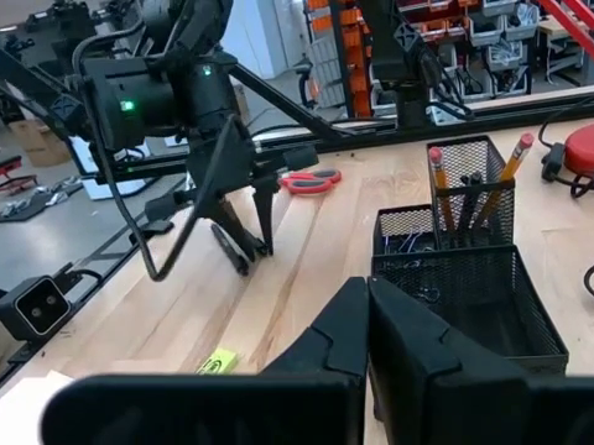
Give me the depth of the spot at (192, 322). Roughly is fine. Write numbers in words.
Thirty-eight centimetres
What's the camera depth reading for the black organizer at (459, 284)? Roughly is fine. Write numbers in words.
Twenty-nine centimetres
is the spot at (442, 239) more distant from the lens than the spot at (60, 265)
No
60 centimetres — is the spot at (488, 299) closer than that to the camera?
Yes
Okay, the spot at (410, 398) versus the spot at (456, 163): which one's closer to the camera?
The spot at (410, 398)
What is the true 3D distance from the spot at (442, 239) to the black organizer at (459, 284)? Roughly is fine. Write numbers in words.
Four centimetres
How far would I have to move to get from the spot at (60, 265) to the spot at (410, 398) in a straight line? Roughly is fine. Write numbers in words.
Two hundred eighty-four centimetres
